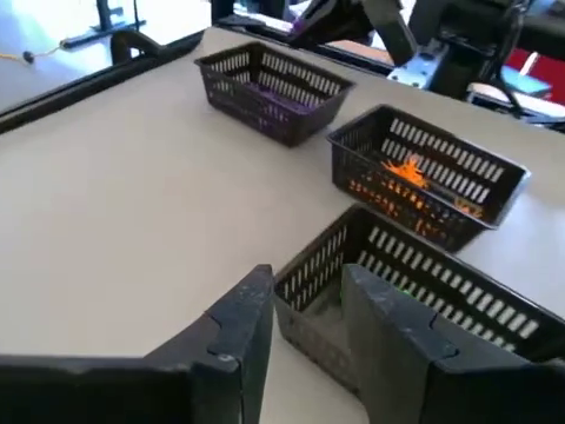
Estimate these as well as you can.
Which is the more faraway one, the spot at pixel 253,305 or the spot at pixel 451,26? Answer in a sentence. In this photo, of the spot at pixel 253,305 and the spot at pixel 451,26, the more distant one is the spot at pixel 451,26.
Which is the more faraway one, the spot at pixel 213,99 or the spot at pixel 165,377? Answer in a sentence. In this photo, of the spot at pixel 213,99 and the spot at pixel 165,377, the more distant one is the spot at pixel 213,99.
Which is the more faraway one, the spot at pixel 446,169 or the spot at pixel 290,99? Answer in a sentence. In this photo, of the spot at pixel 446,169 and the spot at pixel 290,99, the more distant one is the spot at pixel 290,99.
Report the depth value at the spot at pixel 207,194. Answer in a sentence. The distance from the camera to the spot at pixel 207,194 is 345 millimetres.
